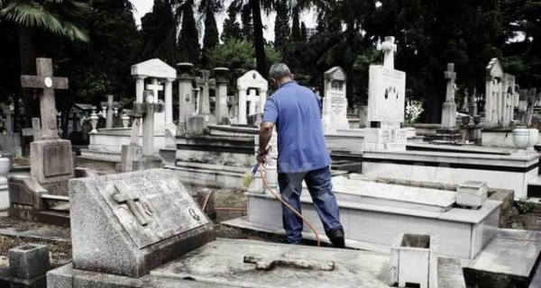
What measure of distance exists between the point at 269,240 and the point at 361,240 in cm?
101

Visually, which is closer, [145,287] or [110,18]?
[145,287]

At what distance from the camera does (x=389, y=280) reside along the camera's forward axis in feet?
9.71

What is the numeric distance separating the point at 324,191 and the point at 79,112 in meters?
28.0

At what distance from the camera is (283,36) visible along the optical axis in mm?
24234

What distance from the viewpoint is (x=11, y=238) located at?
218 inches

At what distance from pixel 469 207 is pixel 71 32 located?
13771 mm

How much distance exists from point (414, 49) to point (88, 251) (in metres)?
22.1

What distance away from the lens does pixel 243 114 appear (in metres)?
16.7

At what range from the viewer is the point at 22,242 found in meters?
5.39

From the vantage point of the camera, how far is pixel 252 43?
3084cm

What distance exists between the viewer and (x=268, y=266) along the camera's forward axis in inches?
124

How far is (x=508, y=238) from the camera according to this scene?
4.89 metres

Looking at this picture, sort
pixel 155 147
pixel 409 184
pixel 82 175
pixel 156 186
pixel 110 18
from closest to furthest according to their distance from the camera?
pixel 156 186, pixel 409 184, pixel 82 175, pixel 155 147, pixel 110 18

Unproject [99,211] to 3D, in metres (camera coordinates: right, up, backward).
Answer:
(-1.21, -0.48, -3.19)

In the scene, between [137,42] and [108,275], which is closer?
[108,275]

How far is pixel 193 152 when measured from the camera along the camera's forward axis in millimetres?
10898

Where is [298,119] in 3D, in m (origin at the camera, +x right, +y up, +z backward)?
(0.26, 0.23, -4.21)

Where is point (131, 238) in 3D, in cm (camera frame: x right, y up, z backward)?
(-97, -66, -315)

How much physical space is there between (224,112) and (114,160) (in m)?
3.86

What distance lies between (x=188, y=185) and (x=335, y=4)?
603 inches

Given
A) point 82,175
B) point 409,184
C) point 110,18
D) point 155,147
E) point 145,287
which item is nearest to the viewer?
point 145,287

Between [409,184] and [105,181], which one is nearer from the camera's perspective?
[105,181]
